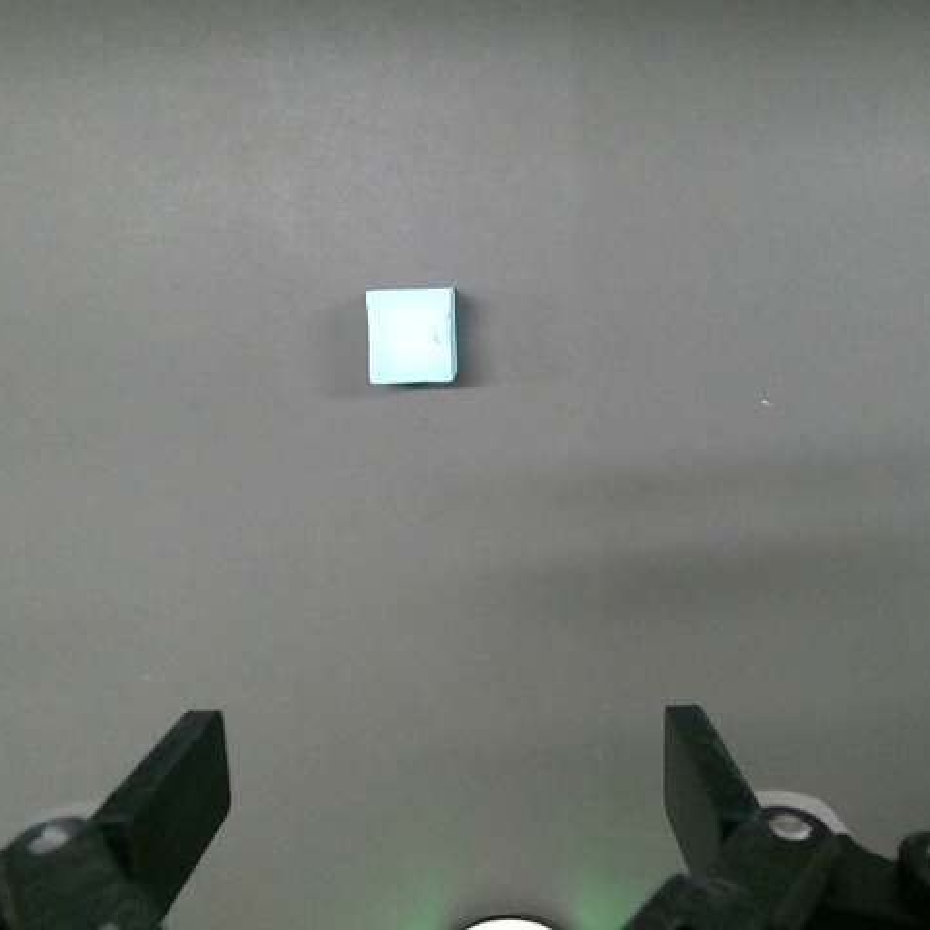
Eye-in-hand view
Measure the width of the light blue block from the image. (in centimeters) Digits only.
6.0
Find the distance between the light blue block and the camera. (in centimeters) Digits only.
51.7
